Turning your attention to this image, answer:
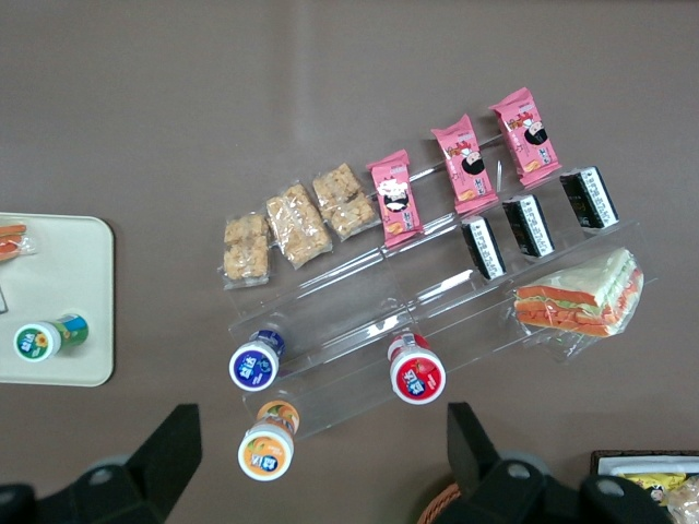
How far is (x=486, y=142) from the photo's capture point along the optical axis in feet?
2.039

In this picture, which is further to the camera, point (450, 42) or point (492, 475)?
point (450, 42)

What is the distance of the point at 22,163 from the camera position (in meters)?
0.636

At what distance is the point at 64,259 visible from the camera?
2.115ft

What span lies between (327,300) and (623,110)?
0.528 m

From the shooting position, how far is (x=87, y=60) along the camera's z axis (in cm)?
62.4

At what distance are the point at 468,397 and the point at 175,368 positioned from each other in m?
0.463

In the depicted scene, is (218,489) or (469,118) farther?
(218,489)

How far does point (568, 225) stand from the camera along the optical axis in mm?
632

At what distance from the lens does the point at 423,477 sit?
670 mm

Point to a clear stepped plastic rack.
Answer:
(360, 317)

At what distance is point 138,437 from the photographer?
2.193ft

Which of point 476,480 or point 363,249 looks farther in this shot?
point 363,249

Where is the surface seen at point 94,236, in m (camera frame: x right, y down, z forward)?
(-0.399, -0.041, 0.642)

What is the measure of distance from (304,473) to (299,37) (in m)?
0.674

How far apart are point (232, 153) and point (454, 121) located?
1.108 ft

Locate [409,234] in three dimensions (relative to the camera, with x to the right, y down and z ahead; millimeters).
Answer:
(75, -39, 581)

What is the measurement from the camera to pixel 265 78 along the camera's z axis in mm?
625
